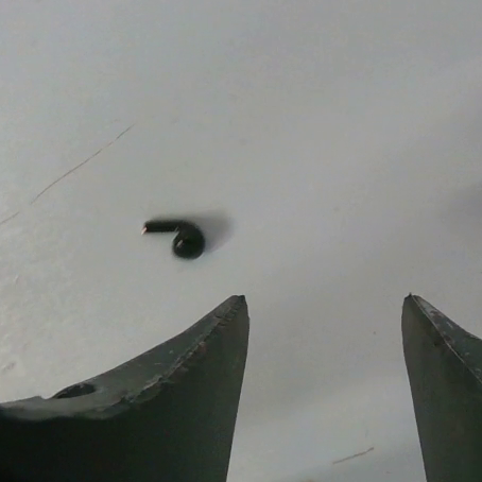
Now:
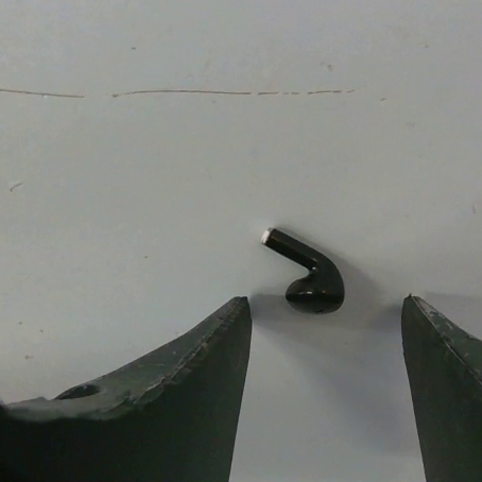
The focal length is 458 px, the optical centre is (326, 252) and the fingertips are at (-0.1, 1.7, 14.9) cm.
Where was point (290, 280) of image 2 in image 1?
[170, 245]
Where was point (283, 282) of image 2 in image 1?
[170, 250]
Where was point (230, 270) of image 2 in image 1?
[134, 264]
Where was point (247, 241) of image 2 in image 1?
[136, 240]
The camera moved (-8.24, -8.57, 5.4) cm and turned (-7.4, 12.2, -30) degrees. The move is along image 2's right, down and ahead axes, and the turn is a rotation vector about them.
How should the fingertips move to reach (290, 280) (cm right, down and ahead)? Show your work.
In image 1: (170, 245)
Lens distortion: small
Without the rotation = (170, 245) rotated by (7.4, -12.2, 30) degrees = (95, 70)
Shift in y = 70 - 280 = -210 px
Pixels from centre = 70 - 252 = -182 px
Depth = (focal length * move down - pixels from centre * move ahead) / shift = (458 * (-8.57) - (-182) * 5.4) / (-210) = (-3925.06 - (-982.8)) / (-210) = -2942.26 / (-210) = 14.0 cm
Right of the camera = (x - centre x) * depth / focal length = (290 - 326) * 14.0 / 458 = -1.1 cm
Down from the camera = (y - centre y) * depth / focal length = (280 - 252) * 14.0 / 458 = 0.9 cm
From the fingertips = (right, down, depth) - fingertips = (-1.1, 0.9, 14.0) - (-0.1, 1.7, 14.9) = (-1.0, -0.8, -0.9) cm
If I closed now, would that point be between the fingertips? maybe
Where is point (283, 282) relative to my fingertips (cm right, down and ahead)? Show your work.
In image 1: (170, 250)
Lens distortion: small
Without the rotation = (170, 250) rotated by (7.4, -12.2, 30) degrees = (92, 75)
Shift in y = 75 - 282 = -207 px
Pixels from centre = 75 - 252 = -177 px
Depth = (focal length * move down - pixels from centre * move ahead) / shift = (458 * (-8.57) - (-177) * 5.4) / (-207) = (-3925.06 - (-955.8)) / (-207) = -2969.26 / (-207) = 14.3 cm
Right of the camera = (x - centre x) * depth / focal length = (283 - 326) * 14.3 / 458 = -1.3 cm
Down from the camera = (y - centre y) * depth / focal length = (282 - 252) * 14.3 / 458 = 0.9 cm
From the fingertips = (right, down, depth) - fingertips = (-1.3, 0.9, 14.3) - (-0.1, 1.7, 14.9) = (-1.2, -0.8, -0.6) cm
If I closed now, would that point be between the fingertips? yes
